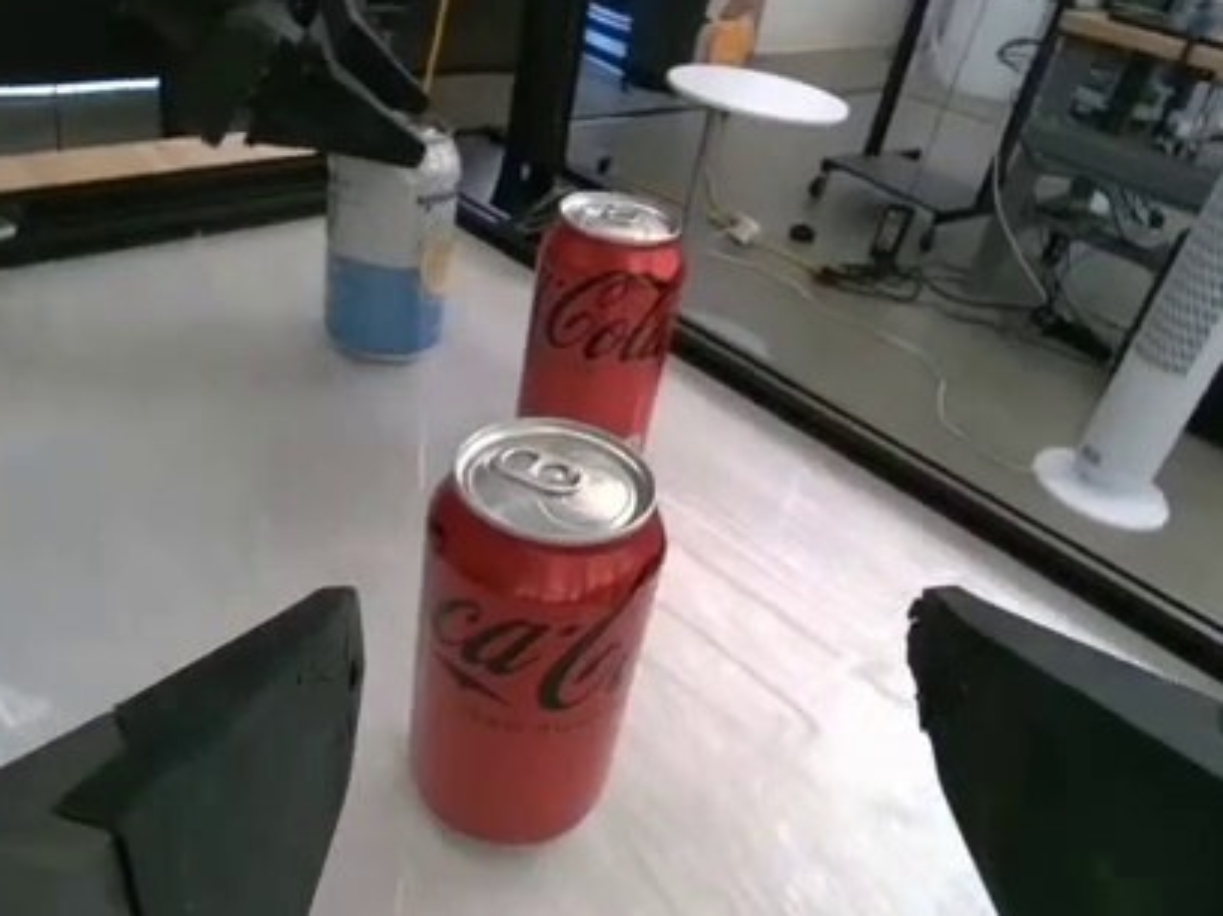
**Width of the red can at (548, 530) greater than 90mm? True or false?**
False

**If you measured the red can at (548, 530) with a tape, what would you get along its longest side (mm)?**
128

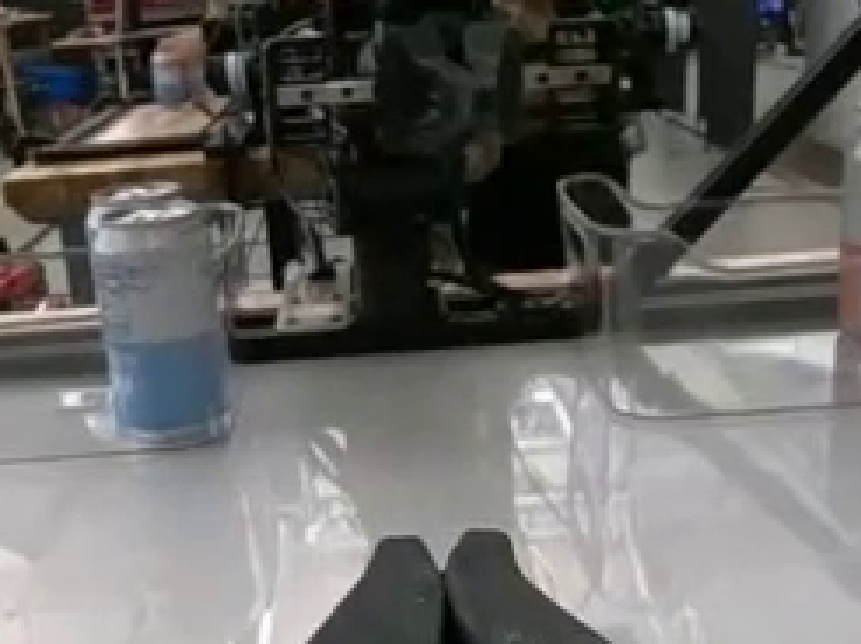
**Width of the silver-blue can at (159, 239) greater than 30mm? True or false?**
True

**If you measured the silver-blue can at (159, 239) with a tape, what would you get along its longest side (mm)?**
133

